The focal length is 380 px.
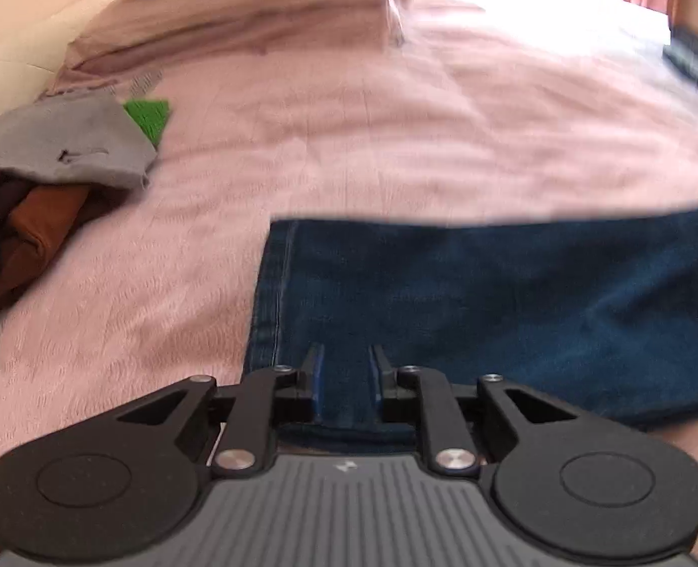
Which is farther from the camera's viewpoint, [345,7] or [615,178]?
[345,7]

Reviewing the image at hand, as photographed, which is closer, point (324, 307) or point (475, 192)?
point (324, 307)

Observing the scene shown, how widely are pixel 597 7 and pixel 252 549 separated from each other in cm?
145.5

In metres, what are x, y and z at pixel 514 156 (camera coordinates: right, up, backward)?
(0.158, 0.120, -0.326)

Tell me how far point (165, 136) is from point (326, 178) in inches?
10.15

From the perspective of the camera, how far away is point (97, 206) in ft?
1.10

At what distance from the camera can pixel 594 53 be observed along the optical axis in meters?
0.52

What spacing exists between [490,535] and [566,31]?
3.055 feet

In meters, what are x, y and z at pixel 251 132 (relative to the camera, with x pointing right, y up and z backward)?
(-0.111, 0.171, -0.399)

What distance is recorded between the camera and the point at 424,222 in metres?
0.26

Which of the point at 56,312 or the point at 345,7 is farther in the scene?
the point at 345,7

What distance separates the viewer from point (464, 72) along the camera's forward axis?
460 millimetres

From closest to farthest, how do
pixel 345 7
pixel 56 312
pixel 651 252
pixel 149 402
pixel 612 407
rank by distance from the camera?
1. pixel 149 402
2. pixel 612 407
3. pixel 651 252
4. pixel 56 312
5. pixel 345 7

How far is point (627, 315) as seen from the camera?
0.661 ft

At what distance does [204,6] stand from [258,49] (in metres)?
0.15

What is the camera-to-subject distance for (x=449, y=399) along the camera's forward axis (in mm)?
87

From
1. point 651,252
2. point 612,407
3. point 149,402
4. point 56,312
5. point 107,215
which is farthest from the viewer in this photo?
point 107,215

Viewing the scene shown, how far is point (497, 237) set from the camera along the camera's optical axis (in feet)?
0.80

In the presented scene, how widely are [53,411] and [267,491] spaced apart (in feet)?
0.83

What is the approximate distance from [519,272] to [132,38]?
805 millimetres

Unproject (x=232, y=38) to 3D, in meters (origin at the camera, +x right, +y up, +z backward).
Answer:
(-0.212, 0.445, -0.568)

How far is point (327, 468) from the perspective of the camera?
62mm

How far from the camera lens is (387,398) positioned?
9.9cm
